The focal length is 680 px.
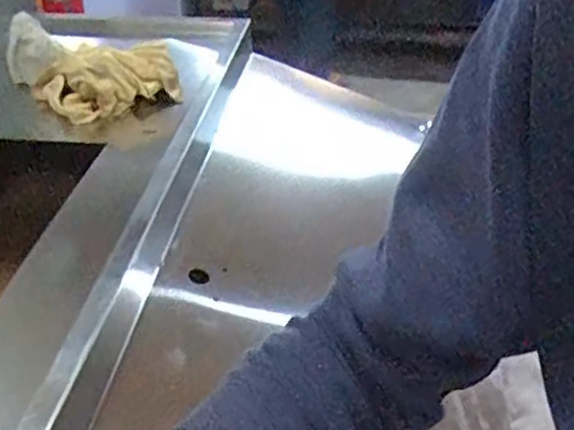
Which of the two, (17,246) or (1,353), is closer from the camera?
(1,353)

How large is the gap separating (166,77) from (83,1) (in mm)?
1486

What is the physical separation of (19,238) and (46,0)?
1.242m

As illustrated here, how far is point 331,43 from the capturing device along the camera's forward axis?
9.480ft

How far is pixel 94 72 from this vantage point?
0.746 metres

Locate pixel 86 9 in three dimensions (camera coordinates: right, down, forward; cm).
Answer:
(-64.4, -65.9, 216.7)

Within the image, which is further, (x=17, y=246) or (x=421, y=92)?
(x=421, y=92)

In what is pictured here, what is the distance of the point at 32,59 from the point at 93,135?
0.426ft

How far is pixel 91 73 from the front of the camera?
29.44 inches

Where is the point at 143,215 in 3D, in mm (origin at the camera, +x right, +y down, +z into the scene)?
(-120, 0, 566)

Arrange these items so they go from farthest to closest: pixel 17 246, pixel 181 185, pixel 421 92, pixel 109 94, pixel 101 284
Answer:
pixel 421 92, pixel 17 246, pixel 109 94, pixel 181 185, pixel 101 284

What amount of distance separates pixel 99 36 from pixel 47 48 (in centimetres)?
17.3

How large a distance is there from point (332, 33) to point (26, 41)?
220.9 centimetres

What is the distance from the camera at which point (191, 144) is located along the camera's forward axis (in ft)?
2.223

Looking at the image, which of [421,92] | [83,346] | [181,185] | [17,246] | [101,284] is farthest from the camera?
[421,92]

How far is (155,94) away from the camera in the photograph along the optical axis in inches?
30.61

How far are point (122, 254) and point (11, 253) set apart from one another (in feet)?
1.447

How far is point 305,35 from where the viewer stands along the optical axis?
2819mm

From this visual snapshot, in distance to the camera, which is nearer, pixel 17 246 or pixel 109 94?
pixel 109 94

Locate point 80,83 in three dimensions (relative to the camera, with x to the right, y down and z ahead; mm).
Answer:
(-232, -148, 756)

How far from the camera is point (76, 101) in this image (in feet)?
2.475

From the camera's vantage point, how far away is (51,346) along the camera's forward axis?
0.542m

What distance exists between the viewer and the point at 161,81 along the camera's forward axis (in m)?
0.770
